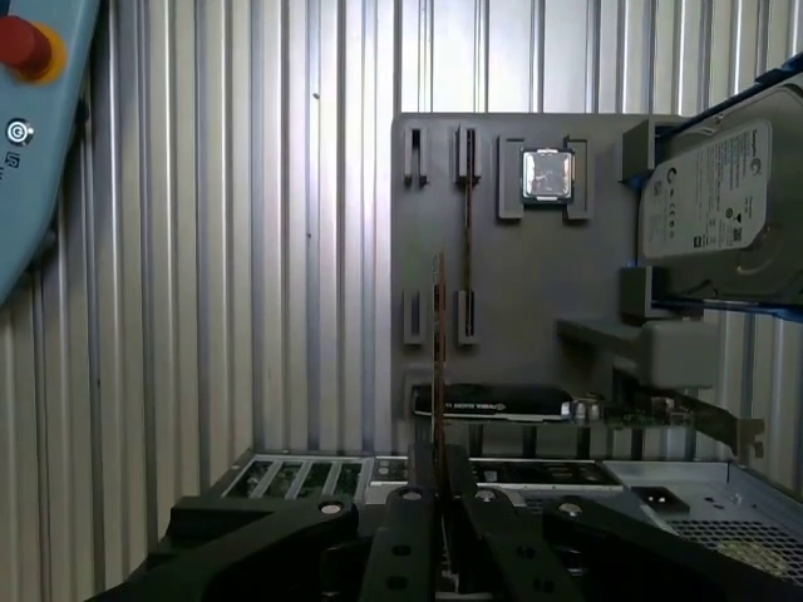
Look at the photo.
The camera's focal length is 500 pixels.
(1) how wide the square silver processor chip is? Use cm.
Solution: 3.5 centimetres
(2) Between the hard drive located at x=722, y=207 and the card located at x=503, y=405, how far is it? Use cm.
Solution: 15.5 centimetres
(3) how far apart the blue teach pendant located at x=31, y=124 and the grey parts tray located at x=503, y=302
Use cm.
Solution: 32.4 centimetres
